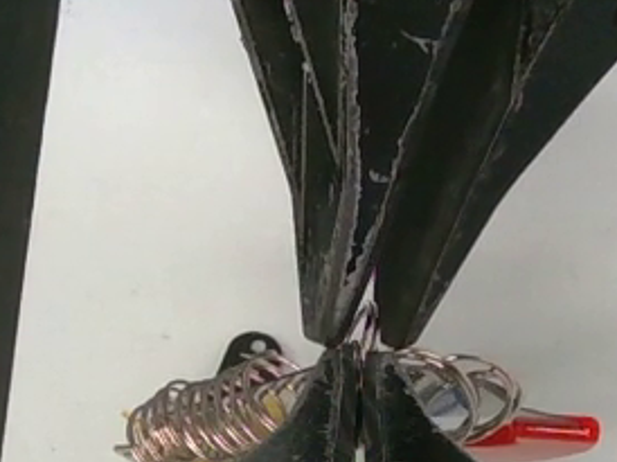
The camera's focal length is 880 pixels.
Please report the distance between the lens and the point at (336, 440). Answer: Approx. 4.0 inches.
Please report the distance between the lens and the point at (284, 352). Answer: Approx. 14.0 inches.
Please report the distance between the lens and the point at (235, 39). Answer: Approx. 16.3 inches.
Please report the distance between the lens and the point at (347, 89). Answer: Approx. 5.1 inches.
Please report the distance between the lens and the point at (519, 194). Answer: Approx. 15.5 inches.
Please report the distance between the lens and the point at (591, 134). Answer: Approx. 16.2 inches.
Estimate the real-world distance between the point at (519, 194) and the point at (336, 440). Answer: Approx. 12.2 inches.
